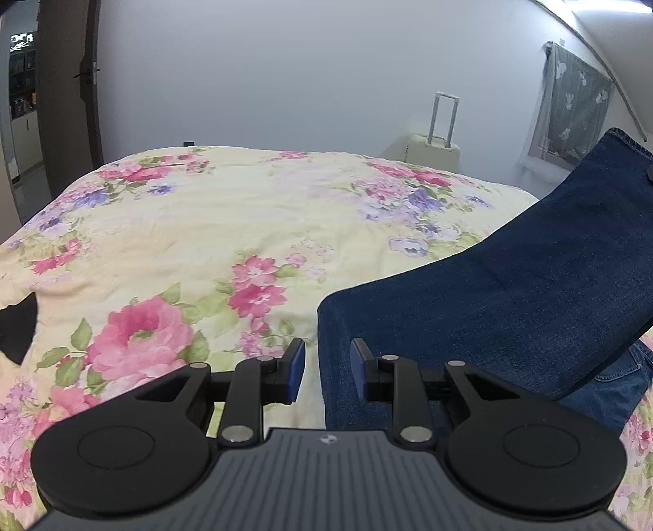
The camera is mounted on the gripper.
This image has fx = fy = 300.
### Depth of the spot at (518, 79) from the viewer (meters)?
1.597

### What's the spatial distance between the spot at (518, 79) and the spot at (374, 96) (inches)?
46.1

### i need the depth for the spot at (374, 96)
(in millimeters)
1759

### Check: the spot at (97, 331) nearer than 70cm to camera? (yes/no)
yes

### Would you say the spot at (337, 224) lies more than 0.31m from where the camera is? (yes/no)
yes

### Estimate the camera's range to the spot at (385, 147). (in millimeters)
1976

